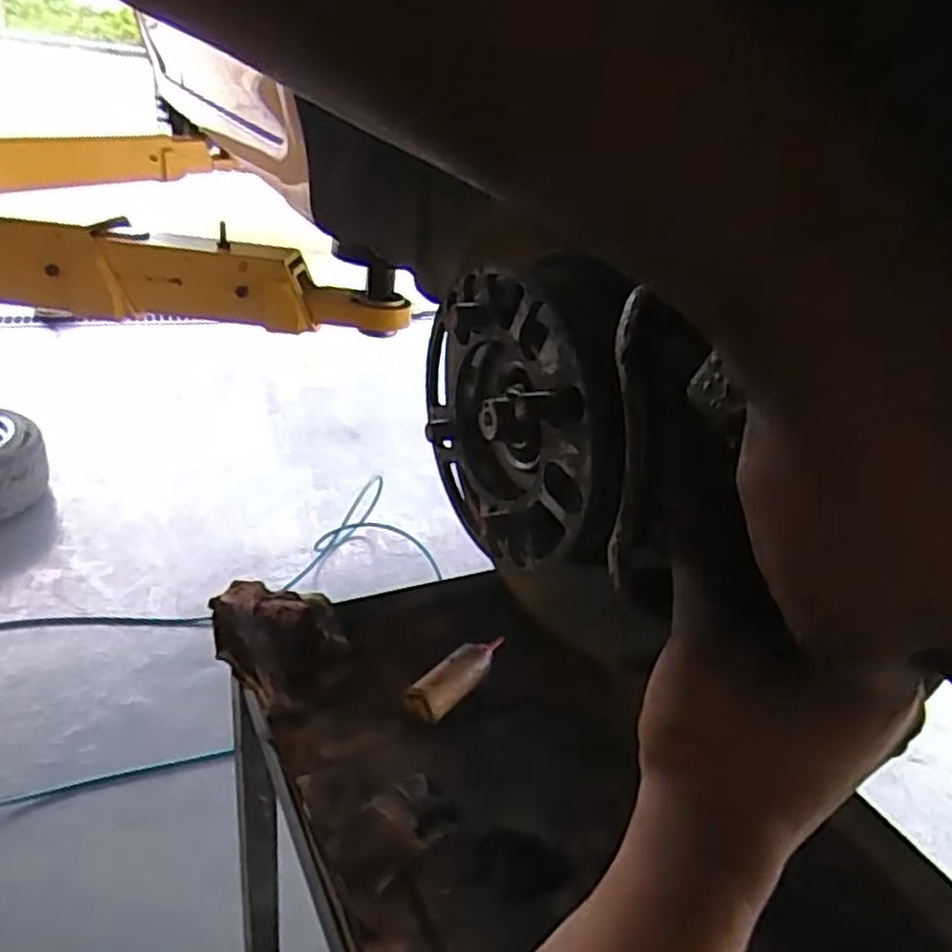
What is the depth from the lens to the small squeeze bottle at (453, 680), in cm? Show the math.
Edge pixels: (410, 713), (504, 639)
Real size across the line of sight ≈ 12.5 cm
Size in pixels = √((504 - 410)² + (713 - 639)²) = 120 px
Focal length ≈ 750 px
Distance = focal length × real size / size in pixels = 750 × 12.5 / 120 = 78.1 cm
